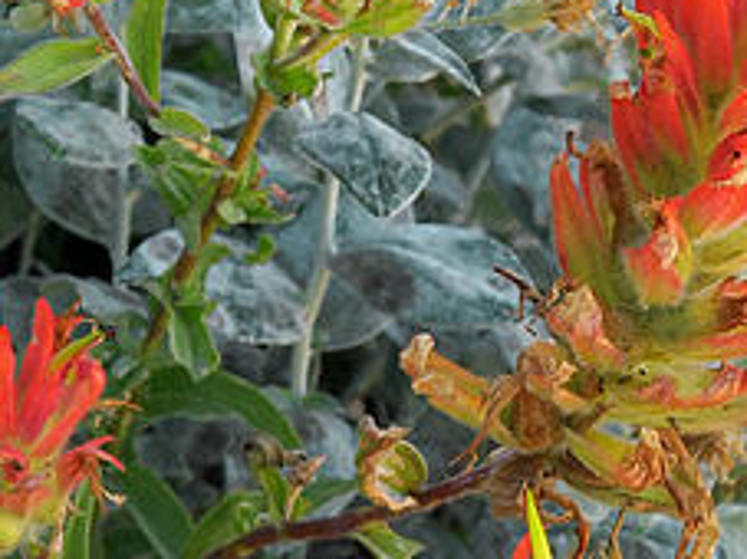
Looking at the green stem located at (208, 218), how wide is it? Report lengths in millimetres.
Approximately 3 mm.
